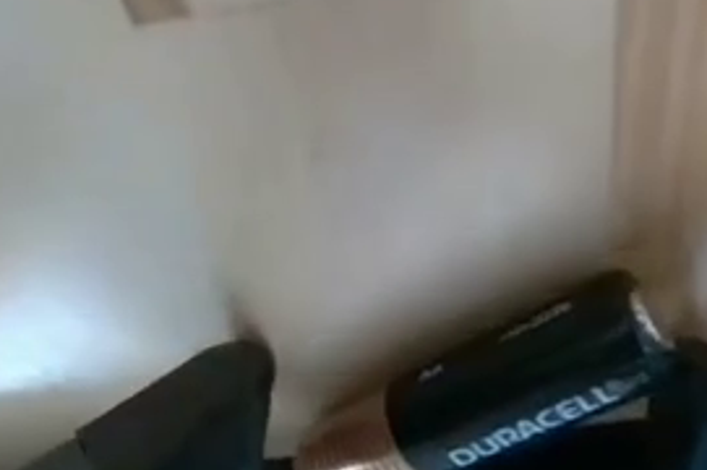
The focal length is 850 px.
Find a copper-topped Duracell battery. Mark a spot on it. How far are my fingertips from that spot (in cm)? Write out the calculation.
Where the fingertips would meet: pixel (452, 366), depth ≈ 10.9 cm
Copper-topped Duracell battery: pixel (570, 361), depth ≈ 9.5 cm
Ahead = object depth - fingertip depth = 9.5 - 10.9 = -1.4 cm
Right of the fingertips ≈ 1.2 cm
Down from the fingertips ≈ -0.3 cm
Distance = √(ahead² + right² + down²) = √((-1.4)² + 1.2² + (-0.3)²) = 1.9 cm
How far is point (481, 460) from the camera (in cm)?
10.4
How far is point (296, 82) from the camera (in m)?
0.079
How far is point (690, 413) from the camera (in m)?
0.089
